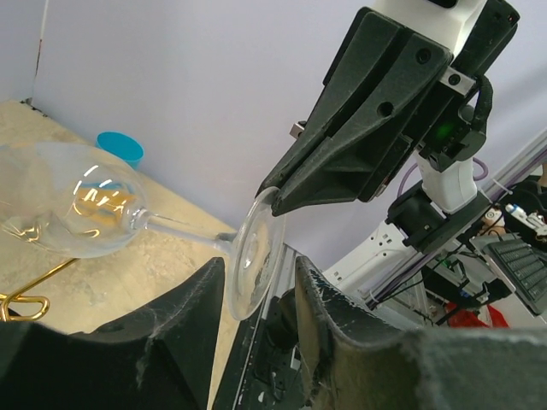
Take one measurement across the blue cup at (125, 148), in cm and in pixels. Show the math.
True size ≈ 8.4 cm
Edges: (100, 133), (142, 158)
Size in pixels = √((142 − 100)² + (158 − 133)²) = 49 px
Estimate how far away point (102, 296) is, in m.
0.553
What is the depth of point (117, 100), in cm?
79.4
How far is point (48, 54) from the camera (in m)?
0.772
